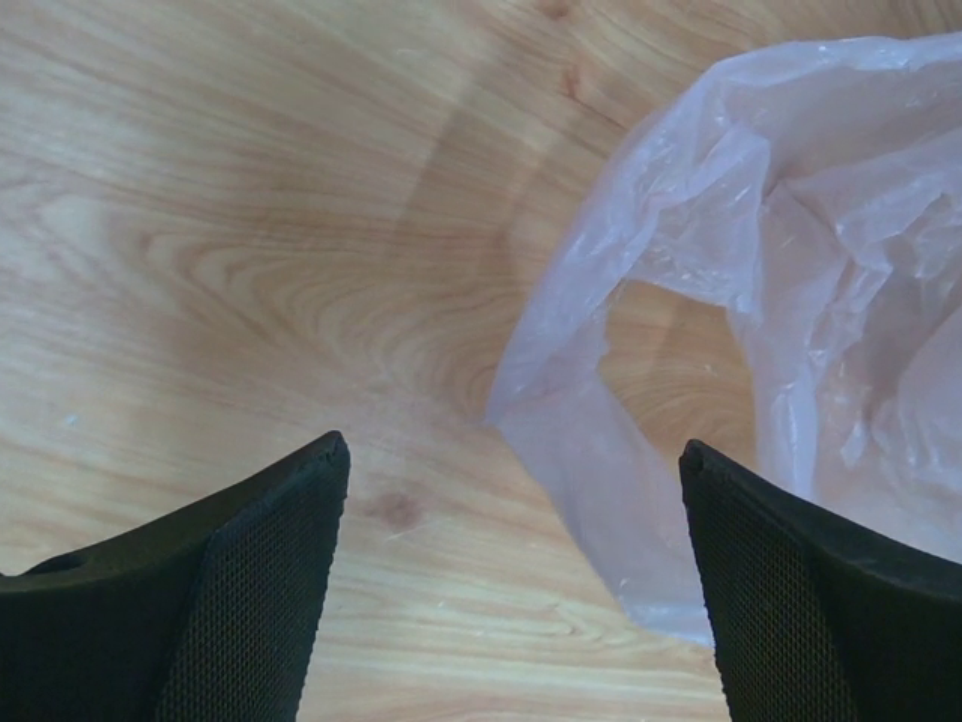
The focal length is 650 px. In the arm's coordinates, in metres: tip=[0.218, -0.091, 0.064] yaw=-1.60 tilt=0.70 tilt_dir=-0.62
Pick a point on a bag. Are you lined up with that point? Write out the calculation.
Bag: at (874, 191)
Going straight down, the gripper lands at: (431, 374)
Offset right in the picture ≈ 0.151 m
Offset up in the picture ≈ 0.055 m
Picture right, in the arm's axes = (cos(yaw), sin(yaw)) = (cos(-1.60), sin(-1.60)) = (-0.029, -1.000)
Picture up, in the arm's axes = (-sin(yaw), cos(yaw)) = (1.000, -0.029)
Move = offset right * picture right + offset up * picture up = 0.151 * (-0.029, -1.000) + 0.055 * (1.000, -0.029) = (0.051, -0.153) m
New position = tip + move = (0.218, -0.091) + (0.051, -0.153) = (0.269, -0.244) m
Distance to move = sqrt(0.051^2 + (-0.153)^2) = 0.161 m
Lined up (within 0.02 m)? 0.161 >= 0.02, so no
